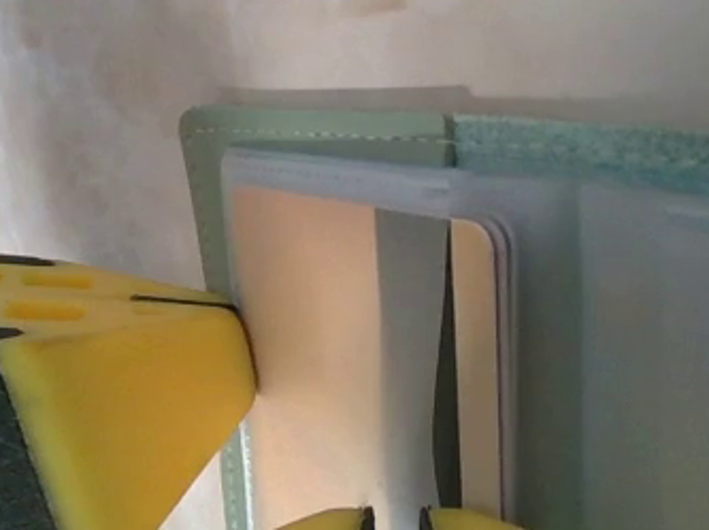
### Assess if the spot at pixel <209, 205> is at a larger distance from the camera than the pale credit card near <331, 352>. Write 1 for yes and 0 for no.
1

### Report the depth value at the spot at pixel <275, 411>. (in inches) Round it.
5 in

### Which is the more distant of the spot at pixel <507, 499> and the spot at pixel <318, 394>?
The spot at pixel <318, 394>

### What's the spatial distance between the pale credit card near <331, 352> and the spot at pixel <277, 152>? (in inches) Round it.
1 in

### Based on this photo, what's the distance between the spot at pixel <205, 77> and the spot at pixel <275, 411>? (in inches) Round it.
2 in

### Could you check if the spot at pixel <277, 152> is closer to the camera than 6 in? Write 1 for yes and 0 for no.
1

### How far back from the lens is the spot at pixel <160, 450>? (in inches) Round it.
4 in

